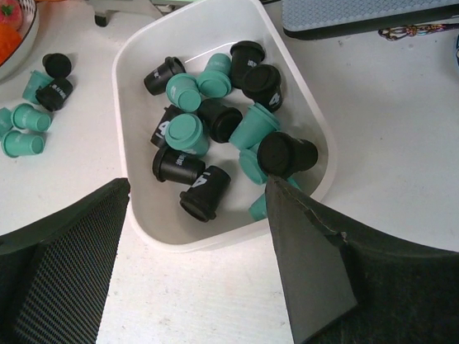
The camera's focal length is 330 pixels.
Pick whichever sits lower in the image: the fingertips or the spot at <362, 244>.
The spot at <362, 244>
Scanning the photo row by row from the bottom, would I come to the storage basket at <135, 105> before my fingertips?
No
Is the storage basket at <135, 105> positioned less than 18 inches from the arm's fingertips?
Yes
